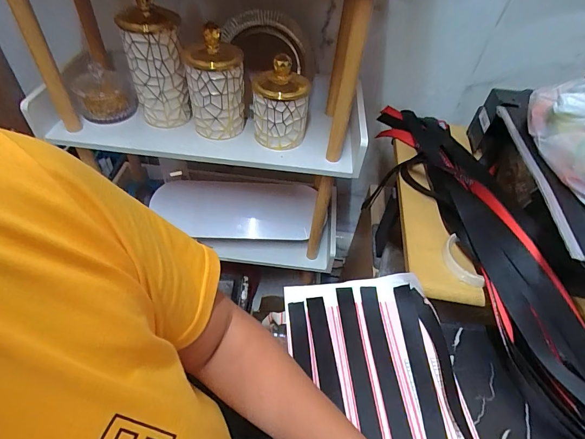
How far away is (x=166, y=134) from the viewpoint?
0.733 metres

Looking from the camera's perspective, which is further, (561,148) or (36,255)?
(561,148)

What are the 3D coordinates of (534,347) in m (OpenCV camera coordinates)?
(0.310, 0.164, 0.448)

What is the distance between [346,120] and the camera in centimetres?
64.9

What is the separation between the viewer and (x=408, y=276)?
49.0cm

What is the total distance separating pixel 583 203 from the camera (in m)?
0.439

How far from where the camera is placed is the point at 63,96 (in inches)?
25.54

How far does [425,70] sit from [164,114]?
59.1cm

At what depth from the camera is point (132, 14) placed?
0.667 metres

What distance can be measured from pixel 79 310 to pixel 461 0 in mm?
878

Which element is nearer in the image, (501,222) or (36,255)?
(36,255)

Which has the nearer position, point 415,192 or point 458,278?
point 458,278

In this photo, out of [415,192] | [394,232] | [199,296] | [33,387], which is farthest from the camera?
[394,232]

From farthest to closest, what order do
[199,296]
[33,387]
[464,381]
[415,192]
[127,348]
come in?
[415,192]
[464,381]
[199,296]
[127,348]
[33,387]

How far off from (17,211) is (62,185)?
0.025m

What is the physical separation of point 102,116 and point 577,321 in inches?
34.14

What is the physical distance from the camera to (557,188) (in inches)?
19.14

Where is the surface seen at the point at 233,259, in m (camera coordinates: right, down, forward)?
(-0.147, 0.099, 0.875)

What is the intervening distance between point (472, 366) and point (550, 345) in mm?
100

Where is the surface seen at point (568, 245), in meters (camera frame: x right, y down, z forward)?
(0.302, 0.029, 0.383)

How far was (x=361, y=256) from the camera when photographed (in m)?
1.102

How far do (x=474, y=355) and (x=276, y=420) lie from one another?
0.285 metres

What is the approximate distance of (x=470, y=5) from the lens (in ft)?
2.430
